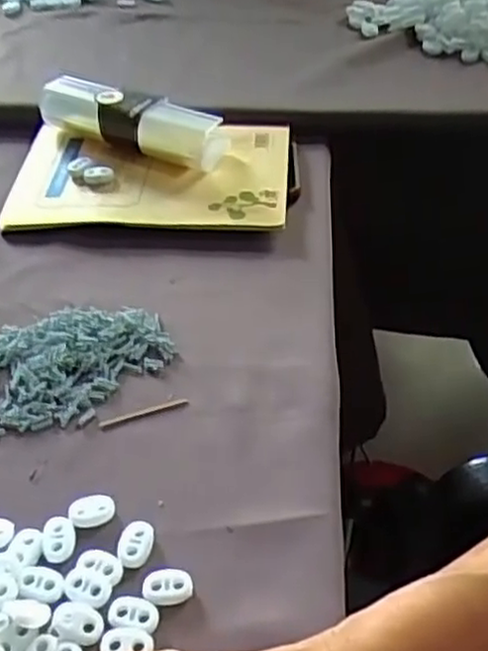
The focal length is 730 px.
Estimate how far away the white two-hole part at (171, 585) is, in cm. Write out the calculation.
Edges: (141, 588), (194, 588)
True span ~ 2.4 cm
Apparent span = 194 - 141 = 53 px
Distance from the camera = focal length * true span / apparent span = 730 * 2.4 / 53 = 33.1 cm
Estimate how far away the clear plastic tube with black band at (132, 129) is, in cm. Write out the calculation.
Edges: (41, 91), (226, 148)
True span ~ 15.3 cm
Apparent span = sqrt((226 - 41)**2 + (148 - 91)**2) = 194 px
Distance from the camera = focal length * true span / apparent span = 730 * 15.3 / 194 = 57.6 cm
